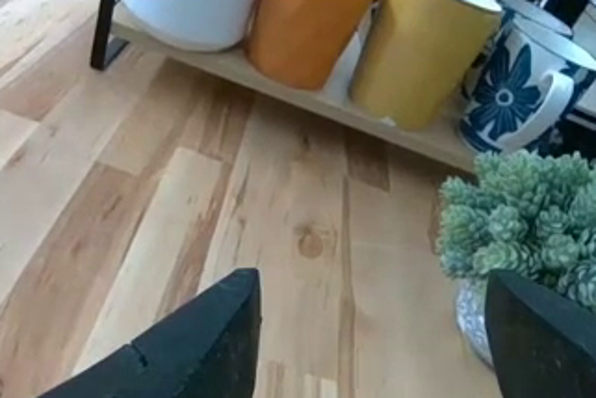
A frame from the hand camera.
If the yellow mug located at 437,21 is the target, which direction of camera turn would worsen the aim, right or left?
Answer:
left
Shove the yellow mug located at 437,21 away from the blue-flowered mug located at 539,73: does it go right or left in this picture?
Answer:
left
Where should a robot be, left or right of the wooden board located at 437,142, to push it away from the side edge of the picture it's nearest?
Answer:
right
